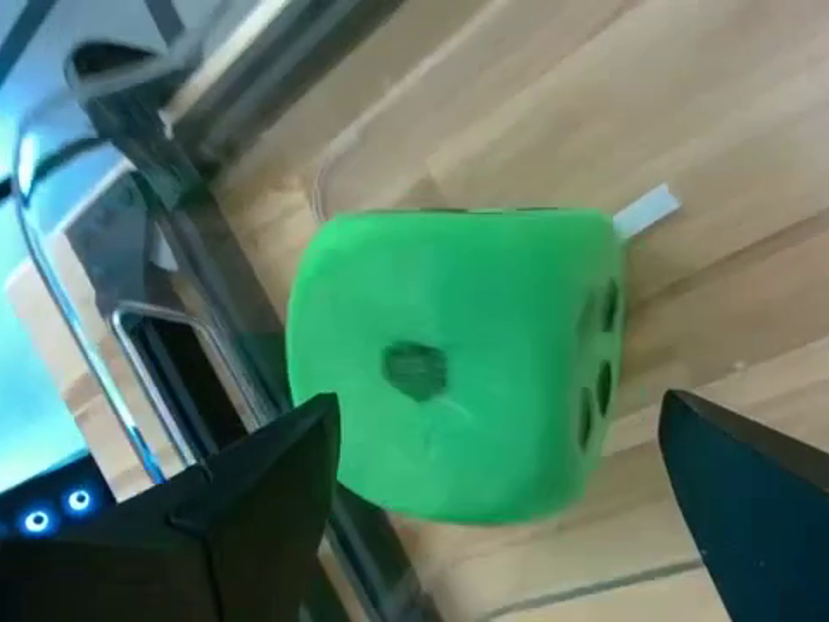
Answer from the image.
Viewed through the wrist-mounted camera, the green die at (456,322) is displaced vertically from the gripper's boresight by 1.0 centimeters up.
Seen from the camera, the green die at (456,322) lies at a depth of 12.9 centimeters.
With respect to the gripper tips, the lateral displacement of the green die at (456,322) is 0.9 centimeters left.
